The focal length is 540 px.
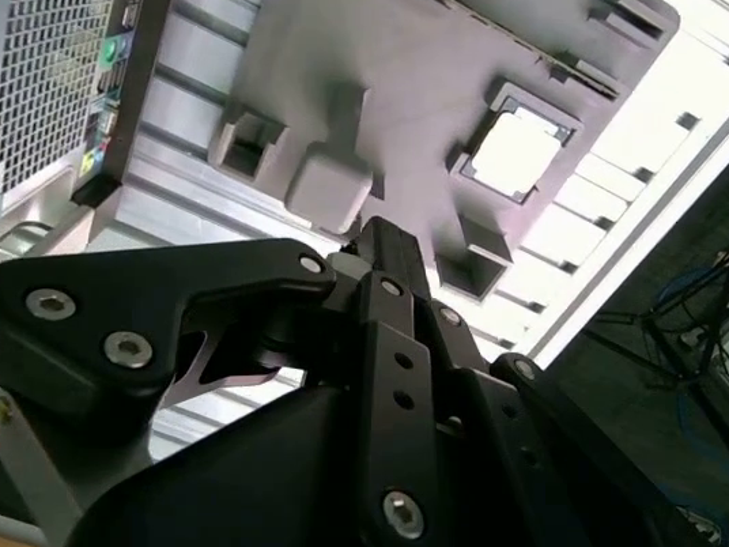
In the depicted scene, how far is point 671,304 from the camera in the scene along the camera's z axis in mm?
1295

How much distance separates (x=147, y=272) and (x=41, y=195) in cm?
23.0

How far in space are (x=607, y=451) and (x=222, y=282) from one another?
81 mm

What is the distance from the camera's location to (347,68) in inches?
12.72

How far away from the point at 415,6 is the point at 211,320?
26.7cm

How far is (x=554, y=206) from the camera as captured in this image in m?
0.372

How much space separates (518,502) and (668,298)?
4.683 feet

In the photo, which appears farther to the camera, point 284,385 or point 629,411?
point 629,411

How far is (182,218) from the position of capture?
38.2 centimetres

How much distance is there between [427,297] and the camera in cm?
14.0

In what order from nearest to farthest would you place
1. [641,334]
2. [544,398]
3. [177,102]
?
1. [544,398]
2. [177,102]
3. [641,334]

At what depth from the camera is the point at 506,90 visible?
317mm

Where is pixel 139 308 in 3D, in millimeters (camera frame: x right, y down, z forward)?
(-35, 5, 82)

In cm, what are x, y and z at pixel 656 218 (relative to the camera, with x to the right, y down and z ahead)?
(20.1, -3.8, 37.6)

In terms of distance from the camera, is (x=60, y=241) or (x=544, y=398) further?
(x=60, y=241)

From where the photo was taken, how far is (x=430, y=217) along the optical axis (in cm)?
37.2

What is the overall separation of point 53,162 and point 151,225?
115mm

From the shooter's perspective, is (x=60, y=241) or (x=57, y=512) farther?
(x=60, y=241)

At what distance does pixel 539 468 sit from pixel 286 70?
0.965 feet

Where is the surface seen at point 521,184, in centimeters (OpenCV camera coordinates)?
(9.8, -5.6, 34.2)

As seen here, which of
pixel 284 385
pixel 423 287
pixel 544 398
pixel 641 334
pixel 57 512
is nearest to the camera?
pixel 57 512

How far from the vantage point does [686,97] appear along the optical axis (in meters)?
0.334

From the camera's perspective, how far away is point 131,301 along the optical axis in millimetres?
82
